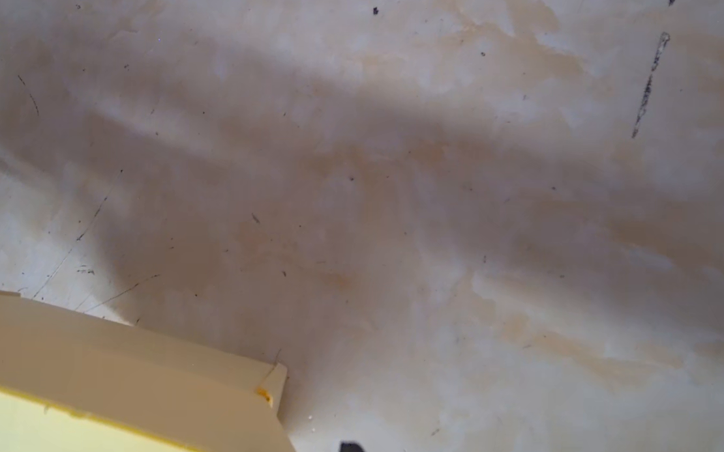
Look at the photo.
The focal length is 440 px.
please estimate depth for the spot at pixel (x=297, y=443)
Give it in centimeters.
Depth: 21.6 cm.

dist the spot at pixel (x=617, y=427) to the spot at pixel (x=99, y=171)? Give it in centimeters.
I'd say 30.6 cm.

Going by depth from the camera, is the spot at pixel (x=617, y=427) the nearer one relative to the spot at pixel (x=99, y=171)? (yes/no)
yes

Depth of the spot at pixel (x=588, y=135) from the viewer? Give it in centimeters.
That's 20.7 cm.

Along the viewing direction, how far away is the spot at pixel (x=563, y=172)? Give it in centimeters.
It's about 20.7 cm away.

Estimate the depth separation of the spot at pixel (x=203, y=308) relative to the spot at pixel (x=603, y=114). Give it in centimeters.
The spot at pixel (x=203, y=308) sits 3.1 cm further back.

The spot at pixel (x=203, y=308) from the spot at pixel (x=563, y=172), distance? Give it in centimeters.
Around 18.8 cm, point to point.

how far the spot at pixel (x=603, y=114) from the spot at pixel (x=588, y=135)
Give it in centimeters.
It's about 1.0 cm.

